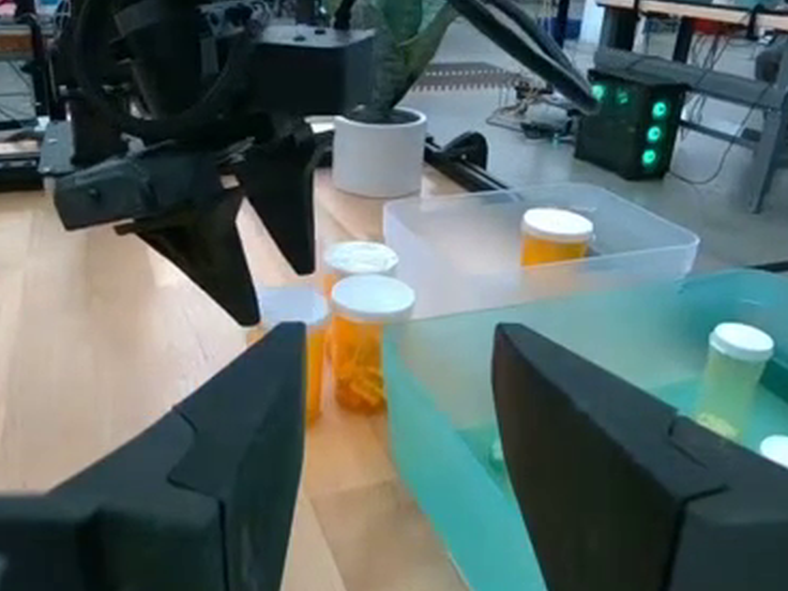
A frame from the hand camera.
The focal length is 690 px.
Operator: Guess how far the orange bottle at pixel (559, 238) is from the lens. Answer in cm. Tell me briefly.
Robot: 47.2 centimeters, roughly.
Operator: Which direction, left or right, aligns the end effector with the orange bottle at pixel (559, 238)? Tell me briefly.
Robot: Right for the orange bottle at pixel (559, 238).
